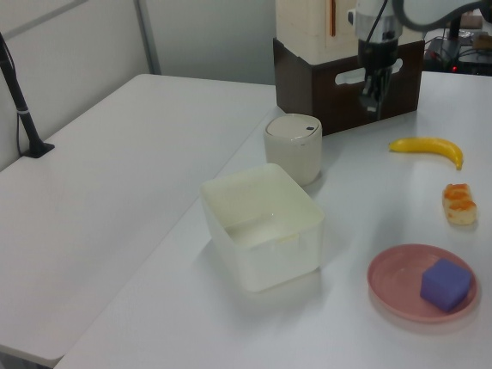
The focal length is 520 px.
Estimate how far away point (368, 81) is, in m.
1.014
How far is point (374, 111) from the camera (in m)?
1.073
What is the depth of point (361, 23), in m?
0.951
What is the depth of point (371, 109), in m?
1.075
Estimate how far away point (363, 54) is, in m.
0.992
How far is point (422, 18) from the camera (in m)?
0.818
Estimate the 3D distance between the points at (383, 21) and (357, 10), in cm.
5.6
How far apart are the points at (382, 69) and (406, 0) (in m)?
0.191
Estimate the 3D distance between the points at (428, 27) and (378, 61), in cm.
15.8
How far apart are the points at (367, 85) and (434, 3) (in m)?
0.235
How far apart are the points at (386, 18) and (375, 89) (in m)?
0.145
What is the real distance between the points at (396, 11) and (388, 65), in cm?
15.6
